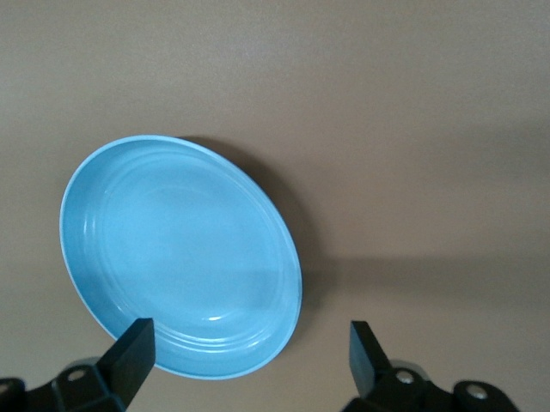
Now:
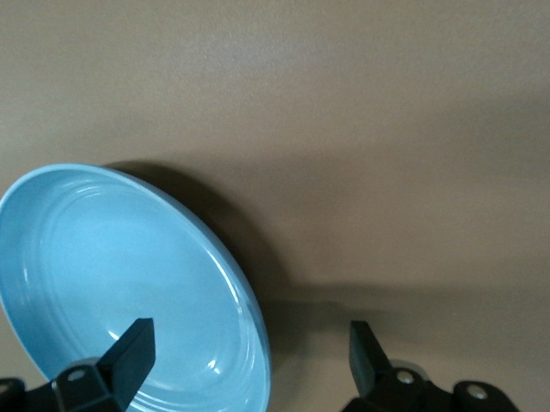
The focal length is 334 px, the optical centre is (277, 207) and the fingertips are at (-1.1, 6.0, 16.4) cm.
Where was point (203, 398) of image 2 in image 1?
[235, 331]
